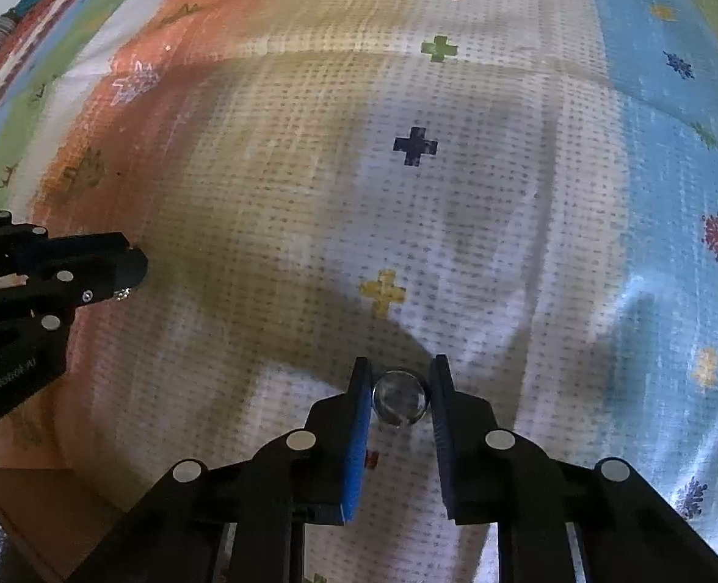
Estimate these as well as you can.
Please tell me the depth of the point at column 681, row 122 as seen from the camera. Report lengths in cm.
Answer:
11.9
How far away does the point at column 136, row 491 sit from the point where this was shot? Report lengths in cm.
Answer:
12.8
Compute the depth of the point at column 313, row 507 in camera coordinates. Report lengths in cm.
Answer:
6.8
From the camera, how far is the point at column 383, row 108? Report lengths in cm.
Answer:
14.1
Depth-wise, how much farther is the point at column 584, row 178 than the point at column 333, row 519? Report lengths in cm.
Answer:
5.3
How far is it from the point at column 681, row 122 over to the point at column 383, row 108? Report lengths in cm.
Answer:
14.9
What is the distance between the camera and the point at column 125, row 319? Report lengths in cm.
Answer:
14.5
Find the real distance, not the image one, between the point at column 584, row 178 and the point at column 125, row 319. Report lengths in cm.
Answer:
20.2
